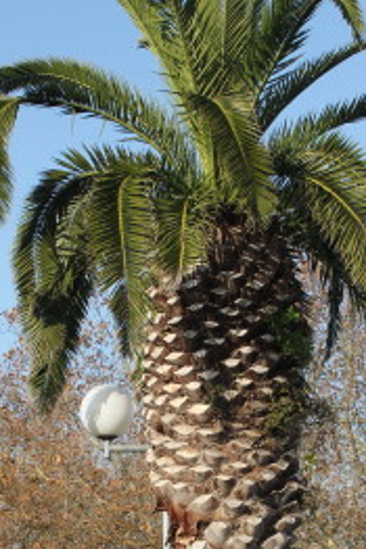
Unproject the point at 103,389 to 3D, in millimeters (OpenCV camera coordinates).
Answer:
(-718, 1036, 12521)

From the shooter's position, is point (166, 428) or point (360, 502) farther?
point (360, 502)

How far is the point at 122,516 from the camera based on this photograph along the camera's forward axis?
31.4 meters

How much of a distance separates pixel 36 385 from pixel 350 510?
17743 millimetres

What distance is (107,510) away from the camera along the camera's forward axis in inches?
1229

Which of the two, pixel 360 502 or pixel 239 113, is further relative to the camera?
pixel 360 502

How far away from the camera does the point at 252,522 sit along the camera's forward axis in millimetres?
10000

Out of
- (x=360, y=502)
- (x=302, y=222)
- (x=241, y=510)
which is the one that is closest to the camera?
(x=241, y=510)

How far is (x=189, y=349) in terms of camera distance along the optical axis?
1039 centimetres

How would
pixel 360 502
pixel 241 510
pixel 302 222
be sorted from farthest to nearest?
pixel 360 502 > pixel 302 222 > pixel 241 510

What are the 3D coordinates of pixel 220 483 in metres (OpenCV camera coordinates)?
(0.27, 1.52, 10.06)

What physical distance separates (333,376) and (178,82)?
17.9 m

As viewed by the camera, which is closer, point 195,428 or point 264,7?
point 195,428

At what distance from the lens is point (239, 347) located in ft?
34.2

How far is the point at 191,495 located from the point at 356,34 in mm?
4161

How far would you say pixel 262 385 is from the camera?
10.4m

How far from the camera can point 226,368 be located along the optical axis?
10.4m

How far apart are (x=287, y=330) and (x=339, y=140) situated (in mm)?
1850

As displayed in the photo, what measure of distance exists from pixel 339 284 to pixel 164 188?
2296 mm

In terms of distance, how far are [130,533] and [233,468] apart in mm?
22125

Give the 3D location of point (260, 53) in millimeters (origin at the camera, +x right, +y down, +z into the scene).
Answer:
(641, -1821, 11669)

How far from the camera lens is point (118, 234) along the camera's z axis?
33.9 ft

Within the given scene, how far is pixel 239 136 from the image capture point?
1014cm
